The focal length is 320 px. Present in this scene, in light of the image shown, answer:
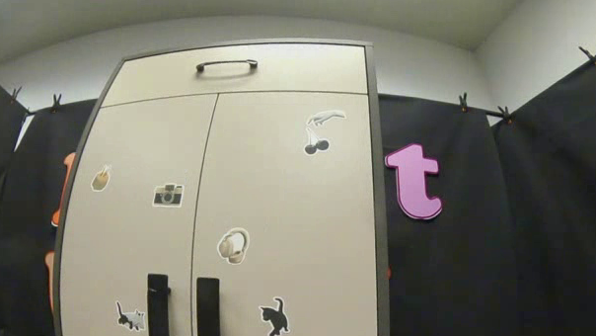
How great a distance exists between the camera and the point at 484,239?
3.022 ft

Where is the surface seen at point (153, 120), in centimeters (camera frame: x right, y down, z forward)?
(-26.7, -11.1, 54.1)

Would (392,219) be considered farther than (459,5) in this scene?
No

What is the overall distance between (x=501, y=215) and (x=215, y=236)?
3.297 feet

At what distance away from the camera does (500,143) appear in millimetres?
1163

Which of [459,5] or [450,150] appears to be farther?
[459,5]

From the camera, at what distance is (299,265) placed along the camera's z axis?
407 millimetres

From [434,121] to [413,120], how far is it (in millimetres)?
91

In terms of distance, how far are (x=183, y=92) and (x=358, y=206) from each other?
0.409 meters

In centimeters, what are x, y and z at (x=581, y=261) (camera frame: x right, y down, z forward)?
(83.6, 26.3, 61.8)

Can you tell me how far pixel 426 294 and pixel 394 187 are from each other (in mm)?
410

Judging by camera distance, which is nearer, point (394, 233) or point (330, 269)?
point (330, 269)

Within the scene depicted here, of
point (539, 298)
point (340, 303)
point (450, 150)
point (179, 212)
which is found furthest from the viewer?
point (450, 150)

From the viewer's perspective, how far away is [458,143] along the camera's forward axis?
112.0 cm

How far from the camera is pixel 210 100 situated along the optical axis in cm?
55.7

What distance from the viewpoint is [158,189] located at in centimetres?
47.1

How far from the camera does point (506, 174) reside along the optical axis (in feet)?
3.579

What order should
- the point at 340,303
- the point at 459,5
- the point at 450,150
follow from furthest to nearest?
the point at 459,5 → the point at 450,150 → the point at 340,303

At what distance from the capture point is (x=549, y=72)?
1.403 metres

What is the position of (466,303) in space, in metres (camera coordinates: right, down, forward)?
(0.532, 0.472, 0.812)

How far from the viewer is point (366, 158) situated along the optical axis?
48.3 centimetres

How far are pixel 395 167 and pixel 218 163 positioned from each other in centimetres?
72.3

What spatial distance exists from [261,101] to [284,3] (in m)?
2.140
